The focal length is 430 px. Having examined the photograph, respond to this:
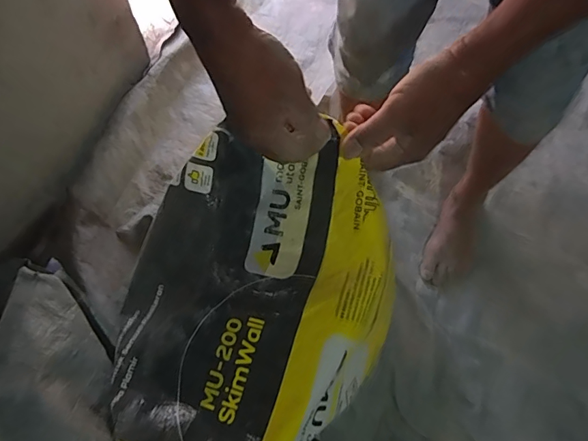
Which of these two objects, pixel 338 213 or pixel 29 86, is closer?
pixel 338 213

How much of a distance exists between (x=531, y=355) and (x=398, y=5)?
70.6 centimetres

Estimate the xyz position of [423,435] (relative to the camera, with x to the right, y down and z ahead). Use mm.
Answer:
(232, 386, 760)

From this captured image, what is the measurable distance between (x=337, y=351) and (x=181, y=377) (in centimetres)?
14.6

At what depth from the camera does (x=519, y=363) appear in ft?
2.77

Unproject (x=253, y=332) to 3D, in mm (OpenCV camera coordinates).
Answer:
(-38, 104, 390)

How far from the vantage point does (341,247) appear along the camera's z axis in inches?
16.26

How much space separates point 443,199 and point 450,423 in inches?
17.79

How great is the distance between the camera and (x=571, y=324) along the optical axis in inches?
34.97

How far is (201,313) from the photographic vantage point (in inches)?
16.44

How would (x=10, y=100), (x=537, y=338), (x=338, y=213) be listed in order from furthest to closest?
(x=537, y=338) > (x=10, y=100) > (x=338, y=213)

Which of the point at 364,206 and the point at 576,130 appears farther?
the point at 576,130

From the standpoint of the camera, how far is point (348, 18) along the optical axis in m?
0.57

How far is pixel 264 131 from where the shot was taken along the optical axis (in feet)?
1.17

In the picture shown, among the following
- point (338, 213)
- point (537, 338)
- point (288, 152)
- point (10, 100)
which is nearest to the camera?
point (288, 152)

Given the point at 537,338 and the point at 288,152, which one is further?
the point at 537,338

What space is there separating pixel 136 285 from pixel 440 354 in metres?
0.60

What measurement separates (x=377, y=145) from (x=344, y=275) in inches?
4.78

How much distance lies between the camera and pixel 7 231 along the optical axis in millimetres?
768

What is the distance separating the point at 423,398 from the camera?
785 millimetres

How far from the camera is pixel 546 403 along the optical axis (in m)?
0.82

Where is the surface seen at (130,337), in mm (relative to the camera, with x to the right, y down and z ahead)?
(-168, 120, 429)

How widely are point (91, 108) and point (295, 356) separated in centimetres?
68.6
